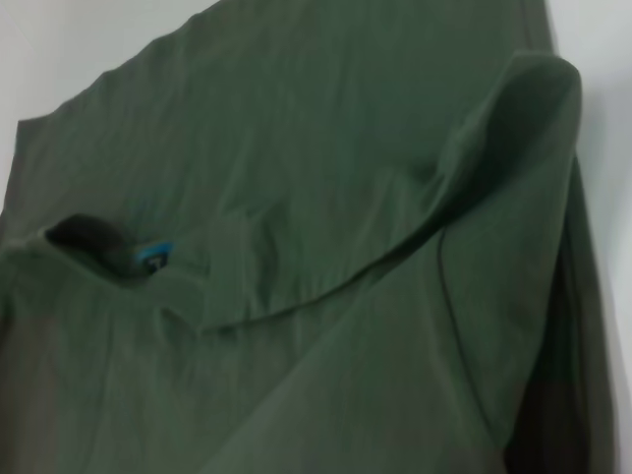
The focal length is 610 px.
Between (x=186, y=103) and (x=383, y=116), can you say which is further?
(x=186, y=103)

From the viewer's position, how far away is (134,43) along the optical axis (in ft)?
2.010

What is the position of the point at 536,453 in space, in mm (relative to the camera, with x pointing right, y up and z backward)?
(76, -75, -214)

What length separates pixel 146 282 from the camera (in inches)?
16.09

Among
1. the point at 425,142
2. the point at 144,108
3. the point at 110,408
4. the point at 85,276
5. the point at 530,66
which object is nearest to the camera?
the point at 530,66

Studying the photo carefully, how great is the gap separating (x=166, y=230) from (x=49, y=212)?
0.179m

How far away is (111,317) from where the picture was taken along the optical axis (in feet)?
1.363

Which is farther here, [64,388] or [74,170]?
[74,170]

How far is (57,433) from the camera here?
0.395 meters

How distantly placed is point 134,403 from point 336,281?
0.480 ft

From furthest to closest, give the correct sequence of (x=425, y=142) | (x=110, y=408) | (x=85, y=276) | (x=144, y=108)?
(x=144, y=108), (x=85, y=276), (x=110, y=408), (x=425, y=142)

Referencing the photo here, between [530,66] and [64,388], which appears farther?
[64,388]

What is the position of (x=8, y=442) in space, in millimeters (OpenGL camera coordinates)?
(-208, -139, -423)

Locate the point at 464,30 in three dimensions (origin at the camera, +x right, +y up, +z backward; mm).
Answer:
(80, 111, -332)

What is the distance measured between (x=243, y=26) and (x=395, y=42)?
16.5cm

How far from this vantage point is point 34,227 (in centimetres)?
55.2

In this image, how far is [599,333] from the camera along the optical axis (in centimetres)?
21.9

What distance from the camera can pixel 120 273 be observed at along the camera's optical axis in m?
0.434

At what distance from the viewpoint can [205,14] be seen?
0.539m

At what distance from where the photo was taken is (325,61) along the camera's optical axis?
395 mm

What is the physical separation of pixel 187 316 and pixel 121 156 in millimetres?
203

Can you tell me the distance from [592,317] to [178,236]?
0.889ft

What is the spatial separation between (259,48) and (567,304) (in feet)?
1.008
